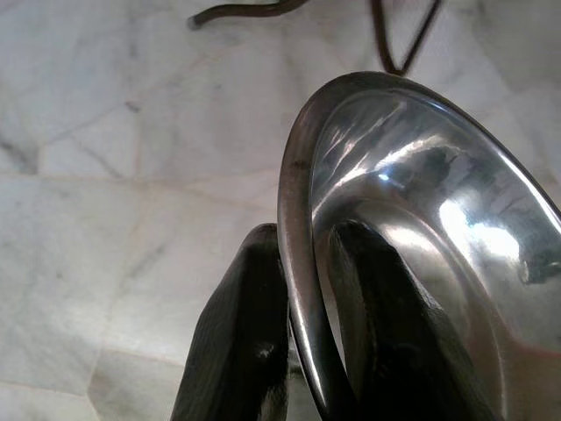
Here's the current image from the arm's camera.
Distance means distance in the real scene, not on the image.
1. What's the as-the-crow-flies distance from the spot at pixel x=101, y=69 to the spot at pixel x=35, y=247? Roughly is fine.
17 inches
2. For this image, determine the depth of the spot at pixel x=469, y=319. Roughly is fine.
7 inches
3. which one is more distant the spot at pixel x=167, y=46 or the spot at pixel x=144, y=360
the spot at pixel x=167, y=46
4. If I'm looking through this camera, how far away is the spot at pixel x=35, y=247? Roughly is fine.
27 inches
5. Give me the range from the camera to the spot at pixel x=101, y=69. Roughly is fine.
33 inches
6. From where this photo was taken, how far away is the spot at pixel x=62, y=284? Roughly is fine.
27 inches
7. What's the camera's distance to the spot at pixel x=408, y=124? Roughly is fine.
6 inches
